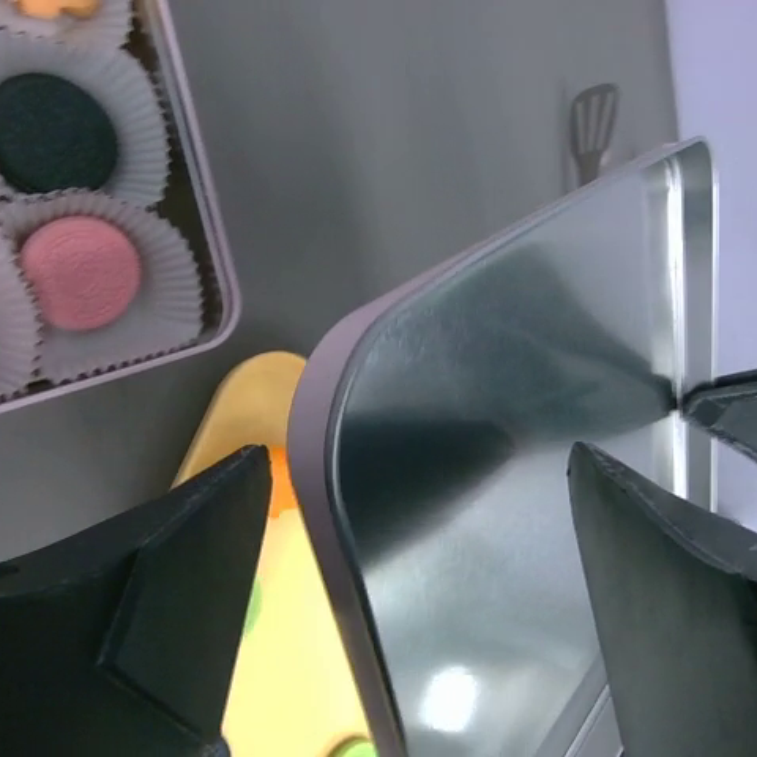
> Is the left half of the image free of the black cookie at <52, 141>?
No
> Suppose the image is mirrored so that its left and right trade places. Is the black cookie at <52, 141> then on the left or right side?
Right
